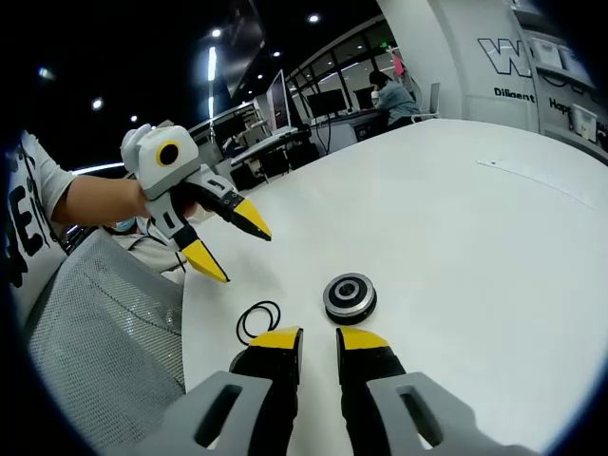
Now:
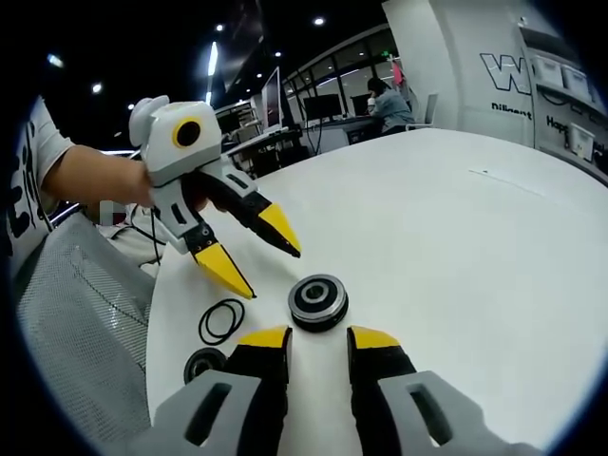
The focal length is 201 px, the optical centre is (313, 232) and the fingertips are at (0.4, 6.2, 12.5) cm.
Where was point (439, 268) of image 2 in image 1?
[454, 261]
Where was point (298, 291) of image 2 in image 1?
[332, 289]
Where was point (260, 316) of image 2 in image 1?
[296, 315]
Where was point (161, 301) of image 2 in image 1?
[192, 306]
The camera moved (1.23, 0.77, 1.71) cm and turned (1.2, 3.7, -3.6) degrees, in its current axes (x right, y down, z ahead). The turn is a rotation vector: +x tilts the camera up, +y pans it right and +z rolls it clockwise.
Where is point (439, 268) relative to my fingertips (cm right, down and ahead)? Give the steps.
Match in image 1: (454, 261)
Lens distortion: too large to triangulate
Depth ≈ 14.6 cm
Right of the camera ≈ 10.8 cm
Down from the camera ≈ 3.1 cm
Offset = (right, down, depth) - fingertips = (10.8, 3.1, 14.6) - (0.4, 6.2, 12.5) = (10.4, -3.1, 2.1) cm
Would the fingertips close on that exact spot? no
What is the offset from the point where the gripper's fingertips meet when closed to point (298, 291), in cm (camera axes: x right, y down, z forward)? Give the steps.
Match in image 1: (332, 289)
Lens distortion: small
With the camera's turn undone = (332, 289) rotated by (-1.2, -3.7, 3.6) degrees = (315, 294)
Shift in x = 315 - 298 = 17 px
Pixels from centre = 315 - 313 = 2 px
Depth = (focal length * move right - pixels from centre * move ahead) / shift = (201 * 1.23 - 2 * 1.71) / 17 = (247.23 - 3.42) / 17 = 243.81 / 17 = 14.3 cm
Right of the camera = (x - centre x) * depth / focal length = (298 - 313) * 14.3 / 201 = -1.1 cm
Down from the camera = (y - centre y) * depth / focal length = (291 - 232) * 14.3 / 201 = 4.2 cm
Offset = (right, down, depth) - fingertips = (-1.1, 4.2, 14.3) - (0.4, 6.2, 12.5) = (-1.5, -2.0, 1.8) cm
Would the fingertips close on that exact spot? no
